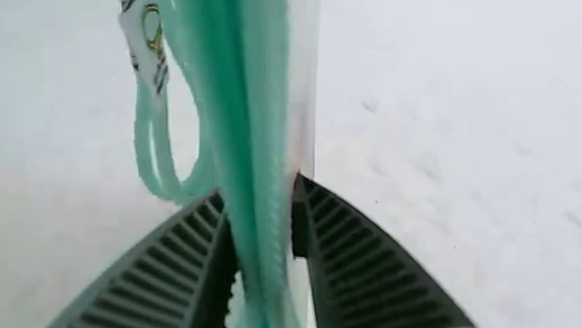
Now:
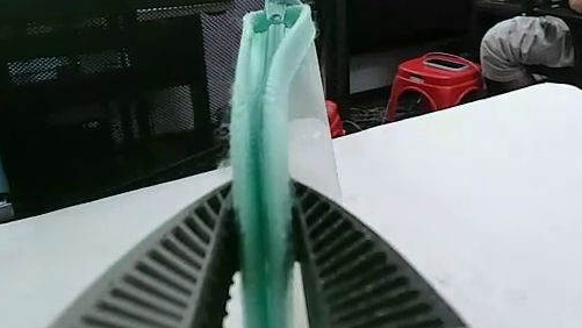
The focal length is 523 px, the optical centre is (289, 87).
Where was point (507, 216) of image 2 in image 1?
[448, 48]
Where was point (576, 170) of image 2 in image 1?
[524, 7]
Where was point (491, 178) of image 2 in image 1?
[438, 8]
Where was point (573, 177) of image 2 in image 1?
[520, 14]
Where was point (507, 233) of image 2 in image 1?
[445, 65]
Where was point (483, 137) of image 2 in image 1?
out of view
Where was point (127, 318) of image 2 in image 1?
on the gripper
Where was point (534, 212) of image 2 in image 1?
[476, 46]
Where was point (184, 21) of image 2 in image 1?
out of view
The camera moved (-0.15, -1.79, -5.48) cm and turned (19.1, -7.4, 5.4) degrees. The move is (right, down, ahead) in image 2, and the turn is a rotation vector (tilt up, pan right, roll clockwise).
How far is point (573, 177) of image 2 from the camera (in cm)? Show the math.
In image 1: (520, 14)
Lens distortion: small
Corrected for the turn = (520, 14) rotated by (-19.1, 7.4, -5.4) degrees = (607, 164)
Disparity in x = 607 - 573 = 34 px
Pixels from centre = 607 - 289 = 318 px
Depth = (focal length · move right - pixels from centre · move ahead) / disparity = (523 · (-0.15) - 318 · (-5.48)) / 34 = (-78.45 - (-1742.64)) / 34 = 1664.19 / 34 = 48.9 cm
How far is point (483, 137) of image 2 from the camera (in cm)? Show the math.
In image 1: out of view, so can't triangulate
Estimated depth ≈ 57.5 cm
